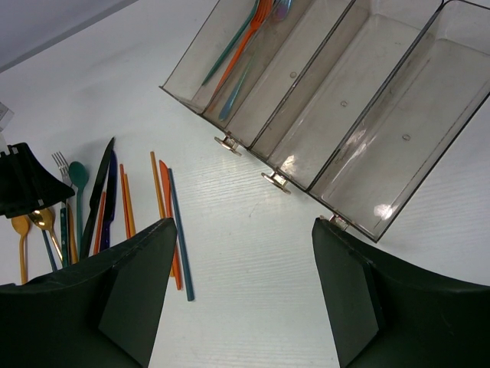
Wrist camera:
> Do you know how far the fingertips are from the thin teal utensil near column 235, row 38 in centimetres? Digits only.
35.4
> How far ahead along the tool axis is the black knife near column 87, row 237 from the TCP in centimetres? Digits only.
16.7
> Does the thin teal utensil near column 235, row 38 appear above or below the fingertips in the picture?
Above
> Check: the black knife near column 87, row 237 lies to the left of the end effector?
Yep
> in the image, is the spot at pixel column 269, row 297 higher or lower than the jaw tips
Lower
